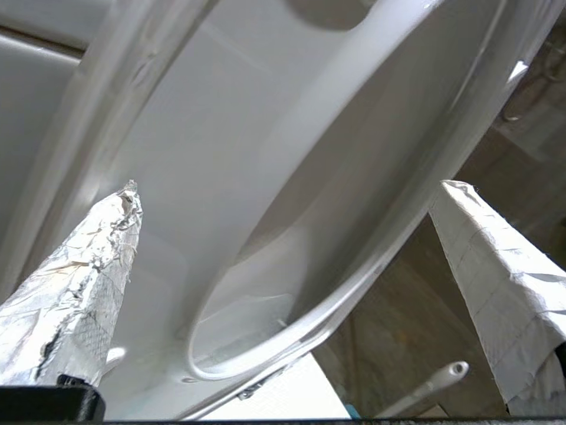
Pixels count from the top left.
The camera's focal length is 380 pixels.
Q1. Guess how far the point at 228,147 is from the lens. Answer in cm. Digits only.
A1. 14.2

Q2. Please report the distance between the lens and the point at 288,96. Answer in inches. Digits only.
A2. 5.7

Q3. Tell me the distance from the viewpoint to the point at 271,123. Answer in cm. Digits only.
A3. 14.7

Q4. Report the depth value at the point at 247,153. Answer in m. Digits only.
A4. 0.148

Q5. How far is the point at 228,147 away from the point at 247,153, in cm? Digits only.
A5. 0.9

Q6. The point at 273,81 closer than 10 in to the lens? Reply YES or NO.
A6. YES.

